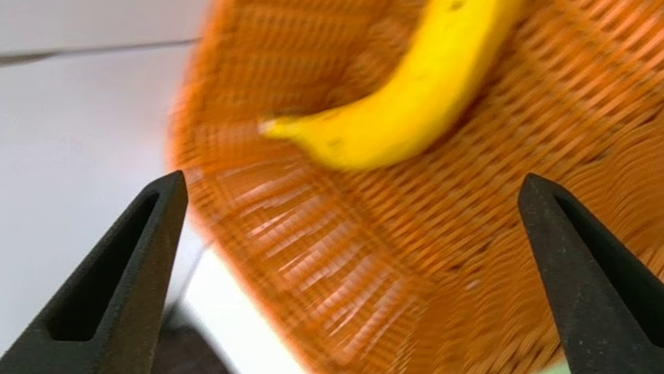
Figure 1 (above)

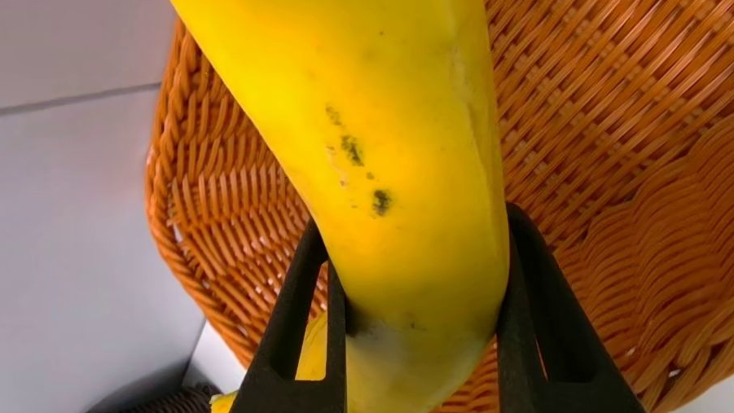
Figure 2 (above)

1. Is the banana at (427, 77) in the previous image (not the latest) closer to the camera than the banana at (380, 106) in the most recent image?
no
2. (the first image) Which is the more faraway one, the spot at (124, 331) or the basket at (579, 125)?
basket at (579, 125)
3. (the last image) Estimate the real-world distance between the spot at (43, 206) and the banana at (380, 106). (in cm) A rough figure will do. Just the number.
21
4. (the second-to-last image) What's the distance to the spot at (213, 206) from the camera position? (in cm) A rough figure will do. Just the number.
27
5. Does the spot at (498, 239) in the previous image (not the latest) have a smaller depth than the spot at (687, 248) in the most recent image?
no
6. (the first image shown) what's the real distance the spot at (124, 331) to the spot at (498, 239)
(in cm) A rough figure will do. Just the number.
20
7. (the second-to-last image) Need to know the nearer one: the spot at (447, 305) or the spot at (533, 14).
spot at (533, 14)
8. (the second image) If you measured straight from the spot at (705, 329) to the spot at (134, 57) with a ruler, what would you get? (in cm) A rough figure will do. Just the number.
20
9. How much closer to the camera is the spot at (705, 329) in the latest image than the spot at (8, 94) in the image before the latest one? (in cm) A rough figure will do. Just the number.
8
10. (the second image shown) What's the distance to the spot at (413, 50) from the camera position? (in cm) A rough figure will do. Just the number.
7
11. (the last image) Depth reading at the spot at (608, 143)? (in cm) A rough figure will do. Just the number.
19
